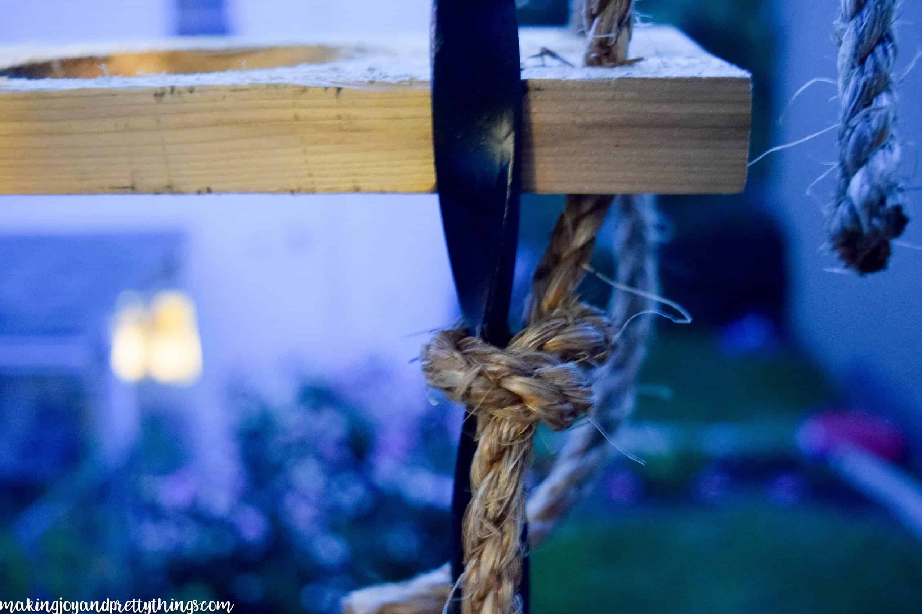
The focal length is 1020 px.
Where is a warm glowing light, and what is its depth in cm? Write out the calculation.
Position in the image: (158, 341)
Edge pixels: (112, 364), (196, 321)
Size in pixels = √((196 − 112)² + (364 − 321)²) = 94 px
Real size ≈ 27.0 cm
Distance = focal length × real size ÷ size in pixels = 1020 × 27.0 ÷ 94 = 293.0 cm
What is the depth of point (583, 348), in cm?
80.5
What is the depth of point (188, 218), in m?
2.912
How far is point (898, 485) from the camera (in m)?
2.921
